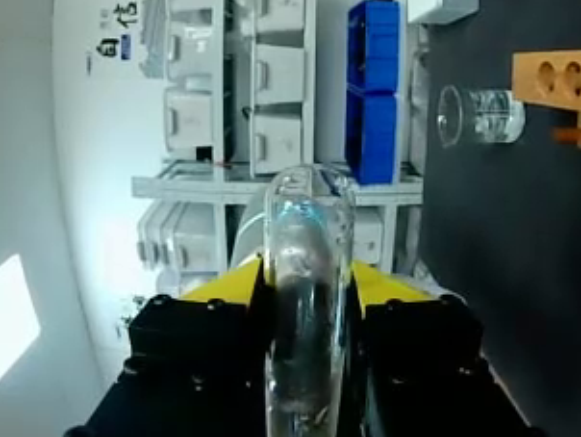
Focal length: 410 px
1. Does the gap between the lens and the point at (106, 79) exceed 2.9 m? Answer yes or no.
No
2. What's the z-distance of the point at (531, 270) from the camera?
About 0.37 m
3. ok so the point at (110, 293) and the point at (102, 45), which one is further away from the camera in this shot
The point at (110, 293)
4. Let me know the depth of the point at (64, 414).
About 2.52 m
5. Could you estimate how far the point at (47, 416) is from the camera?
About 2.29 m
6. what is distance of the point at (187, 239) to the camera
About 2.04 m
